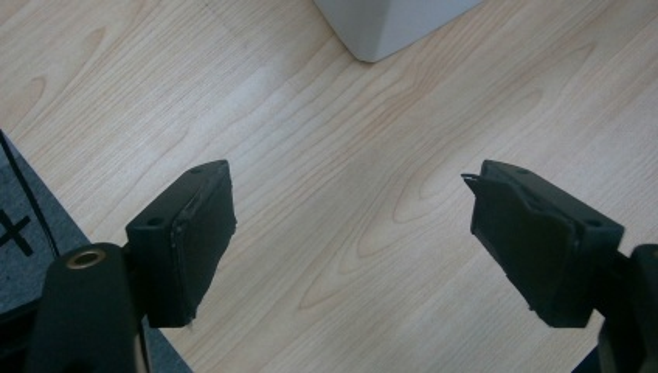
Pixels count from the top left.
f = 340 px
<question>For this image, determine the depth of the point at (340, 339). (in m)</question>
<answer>Roughly 0.196 meters from the viewpoint.</answer>
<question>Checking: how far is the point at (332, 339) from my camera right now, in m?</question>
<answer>Approximately 0.196 meters.</answer>
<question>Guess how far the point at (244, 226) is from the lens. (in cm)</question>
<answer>Looks like 20.6 centimeters.</answer>
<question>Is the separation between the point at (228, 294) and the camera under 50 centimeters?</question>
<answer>yes</answer>
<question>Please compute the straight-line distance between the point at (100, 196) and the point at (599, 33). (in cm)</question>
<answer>Somewhere around 34.0 centimeters.</answer>
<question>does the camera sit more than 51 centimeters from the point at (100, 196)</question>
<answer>no</answer>
